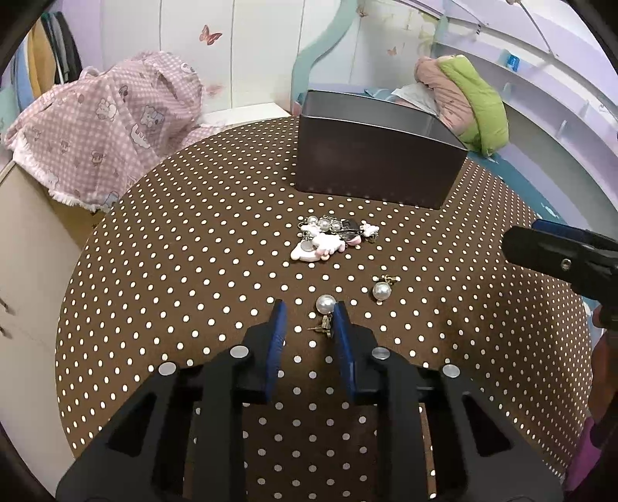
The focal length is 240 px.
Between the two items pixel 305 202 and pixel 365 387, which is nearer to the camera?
pixel 365 387

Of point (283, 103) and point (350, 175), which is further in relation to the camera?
point (283, 103)

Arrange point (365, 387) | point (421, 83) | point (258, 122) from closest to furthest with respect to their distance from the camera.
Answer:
point (365, 387) < point (258, 122) < point (421, 83)

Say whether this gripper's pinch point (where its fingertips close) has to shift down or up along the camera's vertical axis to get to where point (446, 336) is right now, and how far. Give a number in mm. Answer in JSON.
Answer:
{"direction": "down", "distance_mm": 21}

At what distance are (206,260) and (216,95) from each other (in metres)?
1.382

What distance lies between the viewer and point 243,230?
6.58 inches

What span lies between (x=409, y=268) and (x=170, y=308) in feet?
0.526

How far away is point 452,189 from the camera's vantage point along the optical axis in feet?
0.763

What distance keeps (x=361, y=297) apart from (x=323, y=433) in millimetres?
83

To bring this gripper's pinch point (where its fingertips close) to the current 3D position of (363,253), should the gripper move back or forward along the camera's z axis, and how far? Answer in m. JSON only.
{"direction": "forward", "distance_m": 0.032}

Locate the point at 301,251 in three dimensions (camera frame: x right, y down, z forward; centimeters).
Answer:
(-0.5, 0.2, 15.1)

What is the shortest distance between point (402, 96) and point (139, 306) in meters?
1.556

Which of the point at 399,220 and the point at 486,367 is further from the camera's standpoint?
the point at 399,220

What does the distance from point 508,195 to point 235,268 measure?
0.368m

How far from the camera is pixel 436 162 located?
0.541ft

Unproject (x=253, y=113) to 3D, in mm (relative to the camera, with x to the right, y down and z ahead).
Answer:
(-302, -740, 1122)

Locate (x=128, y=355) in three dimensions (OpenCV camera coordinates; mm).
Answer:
(-107, 63, 99)

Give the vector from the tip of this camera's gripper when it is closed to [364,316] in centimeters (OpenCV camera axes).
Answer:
(3.3, 0.5, 0.2)

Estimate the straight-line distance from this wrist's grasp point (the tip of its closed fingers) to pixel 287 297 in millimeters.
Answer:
16

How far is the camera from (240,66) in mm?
1012

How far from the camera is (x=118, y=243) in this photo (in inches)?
5.86

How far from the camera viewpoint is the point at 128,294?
124 mm

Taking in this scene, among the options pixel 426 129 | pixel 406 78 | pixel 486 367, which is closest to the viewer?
pixel 486 367

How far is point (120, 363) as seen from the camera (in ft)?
0.309

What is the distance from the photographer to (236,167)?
0.221 m

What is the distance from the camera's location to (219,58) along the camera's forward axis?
0.919 m

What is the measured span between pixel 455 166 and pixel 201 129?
1140mm
